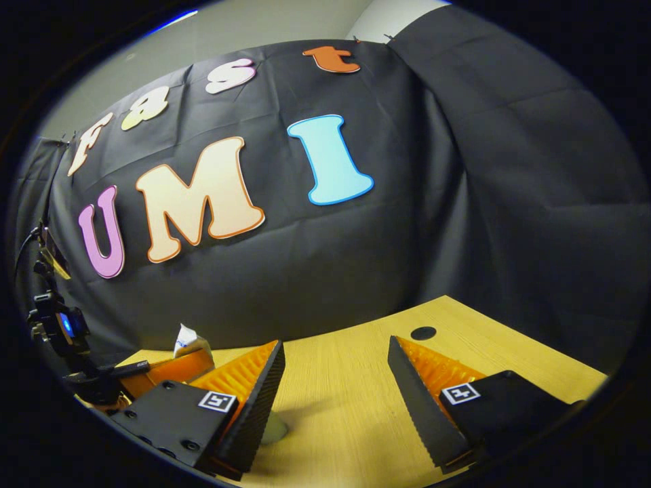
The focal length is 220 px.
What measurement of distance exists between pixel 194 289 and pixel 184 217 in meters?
0.220

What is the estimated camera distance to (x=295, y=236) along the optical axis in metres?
0.512

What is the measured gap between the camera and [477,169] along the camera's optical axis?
0.497m

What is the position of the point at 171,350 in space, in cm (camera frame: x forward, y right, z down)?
(50.2, -51.7, 39.2)

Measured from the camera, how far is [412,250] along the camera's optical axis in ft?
1.747

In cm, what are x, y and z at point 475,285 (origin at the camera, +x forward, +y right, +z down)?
(54.6, 46.4, 14.4)

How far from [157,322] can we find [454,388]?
74.5cm

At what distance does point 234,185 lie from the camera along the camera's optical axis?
1.667 feet

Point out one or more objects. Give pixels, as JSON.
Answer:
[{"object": "toothpaste", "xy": [185, 337]}]

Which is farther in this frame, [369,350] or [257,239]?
[257,239]

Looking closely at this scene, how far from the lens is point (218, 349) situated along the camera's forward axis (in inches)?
19.95

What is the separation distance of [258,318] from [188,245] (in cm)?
28.4

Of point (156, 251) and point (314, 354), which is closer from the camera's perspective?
point (314, 354)

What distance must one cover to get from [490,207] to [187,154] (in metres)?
0.899

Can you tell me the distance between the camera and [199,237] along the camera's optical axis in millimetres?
496

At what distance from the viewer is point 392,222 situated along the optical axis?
52.3 centimetres

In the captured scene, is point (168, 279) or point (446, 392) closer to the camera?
point (446, 392)

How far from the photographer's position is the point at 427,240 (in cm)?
53.8
